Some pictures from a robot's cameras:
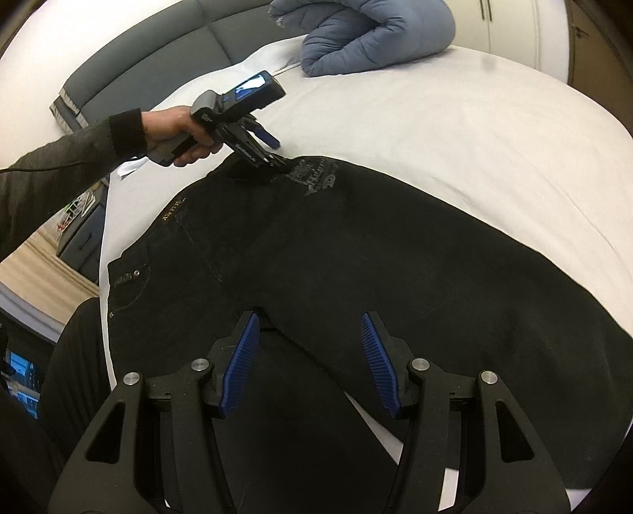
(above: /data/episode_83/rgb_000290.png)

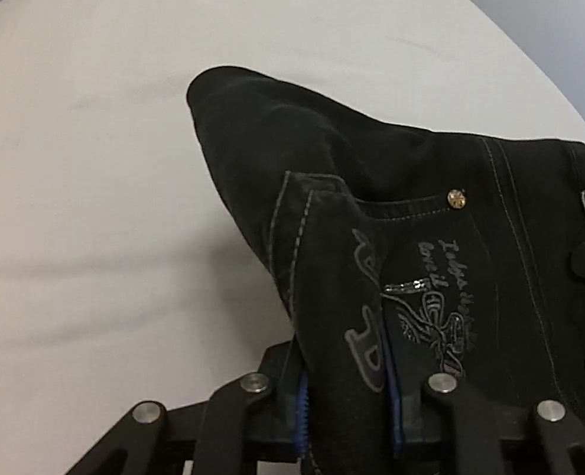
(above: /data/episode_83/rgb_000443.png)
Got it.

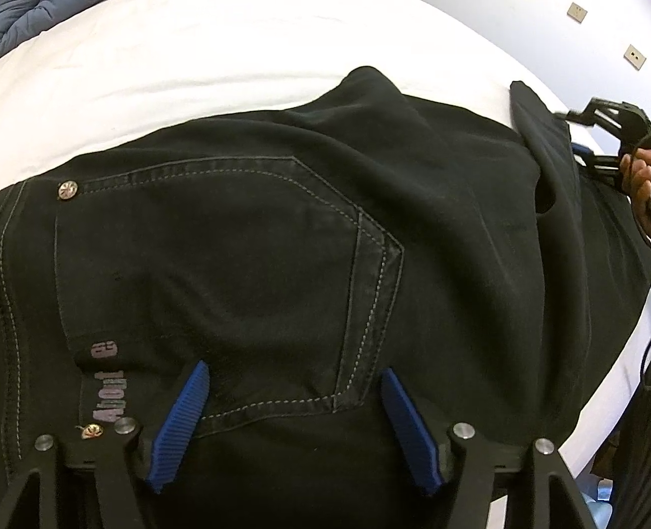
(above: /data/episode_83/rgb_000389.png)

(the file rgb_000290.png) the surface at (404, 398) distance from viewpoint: 6.8 cm
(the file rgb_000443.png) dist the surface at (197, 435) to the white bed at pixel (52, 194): 24.7 cm
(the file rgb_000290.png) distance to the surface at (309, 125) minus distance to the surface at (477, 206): 21.7 cm
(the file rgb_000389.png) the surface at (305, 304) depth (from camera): 12.2 cm
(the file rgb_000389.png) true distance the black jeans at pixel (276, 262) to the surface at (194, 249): 3.4 cm
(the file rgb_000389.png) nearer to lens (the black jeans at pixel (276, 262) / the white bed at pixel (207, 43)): the black jeans
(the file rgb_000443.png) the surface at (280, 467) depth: 17.6 cm
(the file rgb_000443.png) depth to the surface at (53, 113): 27.8 cm
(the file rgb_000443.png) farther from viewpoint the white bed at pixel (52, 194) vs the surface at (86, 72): the surface at (86, 72)
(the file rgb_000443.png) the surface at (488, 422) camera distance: 5.9 cm
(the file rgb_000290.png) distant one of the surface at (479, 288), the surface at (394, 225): the surface at (394, 225)
